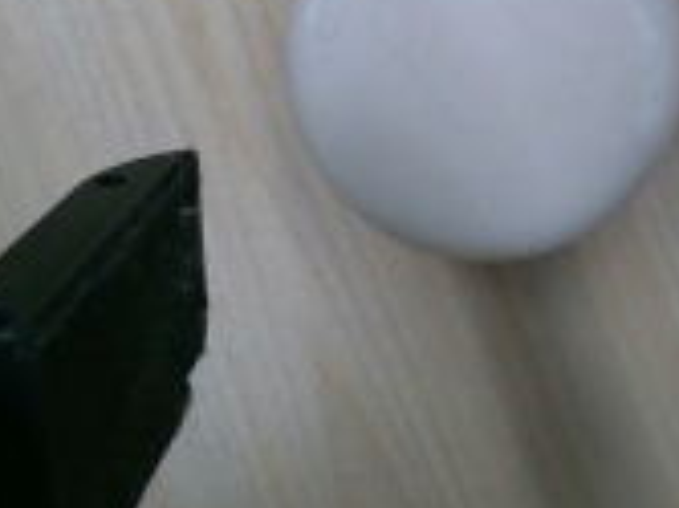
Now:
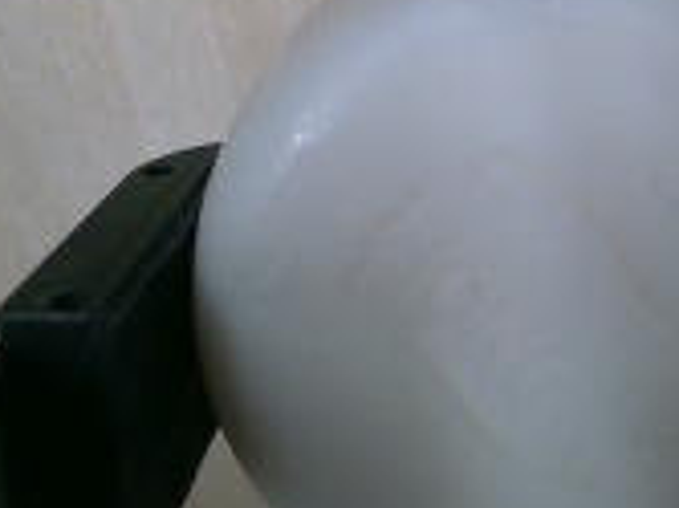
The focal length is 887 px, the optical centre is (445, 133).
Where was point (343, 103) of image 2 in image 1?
moved
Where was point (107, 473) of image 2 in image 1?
on the gripper
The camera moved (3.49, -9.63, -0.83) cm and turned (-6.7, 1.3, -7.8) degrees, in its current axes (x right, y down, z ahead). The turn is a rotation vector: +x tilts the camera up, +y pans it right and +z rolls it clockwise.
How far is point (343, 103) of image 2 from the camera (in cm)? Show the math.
Match in image 1: it moved, so can't triangulate
Depth ≈ 6.6 cm
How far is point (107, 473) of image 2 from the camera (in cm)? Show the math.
Match in image 1: it moves with the camera, so can't triangulate
Depth ≈ 6.8 cm
